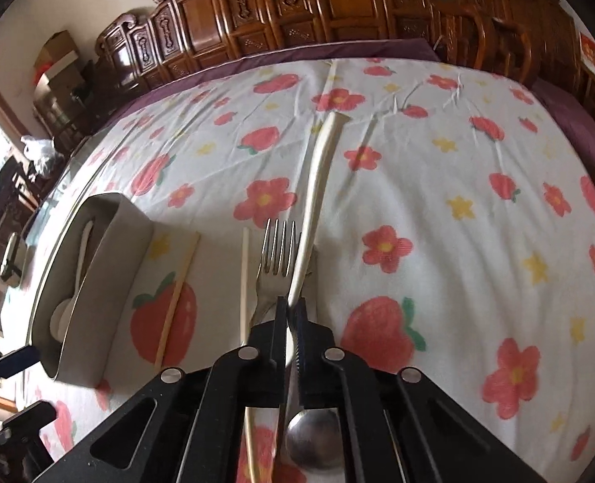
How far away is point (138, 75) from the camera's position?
1.043 meters

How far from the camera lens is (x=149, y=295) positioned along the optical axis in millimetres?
192

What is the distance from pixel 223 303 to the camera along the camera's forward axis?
0.172 meters

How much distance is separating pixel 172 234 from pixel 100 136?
74.2cm

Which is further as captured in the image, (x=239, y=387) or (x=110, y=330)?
(x=110, y=330)

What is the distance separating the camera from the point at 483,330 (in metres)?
0.118

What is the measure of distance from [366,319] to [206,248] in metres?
0.142

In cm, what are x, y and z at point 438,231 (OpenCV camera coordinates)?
(10.4, -0.8, 16.1)

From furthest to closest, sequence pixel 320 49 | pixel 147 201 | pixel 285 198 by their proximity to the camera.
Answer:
pixel 320 49, pixel 147 201, pixel 285 198

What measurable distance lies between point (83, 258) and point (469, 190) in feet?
1.348

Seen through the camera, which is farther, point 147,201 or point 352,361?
point 147,201

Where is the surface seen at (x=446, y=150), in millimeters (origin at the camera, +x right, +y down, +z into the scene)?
(148, -90, 198)

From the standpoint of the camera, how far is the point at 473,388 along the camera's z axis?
102 mm

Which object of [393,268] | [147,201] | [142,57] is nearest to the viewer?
[393,268]

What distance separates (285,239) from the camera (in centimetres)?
18.7

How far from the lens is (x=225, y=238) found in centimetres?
20.3

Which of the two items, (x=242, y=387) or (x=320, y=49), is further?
(x=320, y=49)

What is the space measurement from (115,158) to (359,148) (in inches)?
18.73

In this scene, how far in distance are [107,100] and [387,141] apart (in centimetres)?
201.8

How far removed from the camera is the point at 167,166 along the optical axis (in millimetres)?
294

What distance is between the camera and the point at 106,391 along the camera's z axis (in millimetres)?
148

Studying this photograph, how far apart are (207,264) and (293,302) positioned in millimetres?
109

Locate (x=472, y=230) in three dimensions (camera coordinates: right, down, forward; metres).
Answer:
(0.134, -0.009, 0.154)
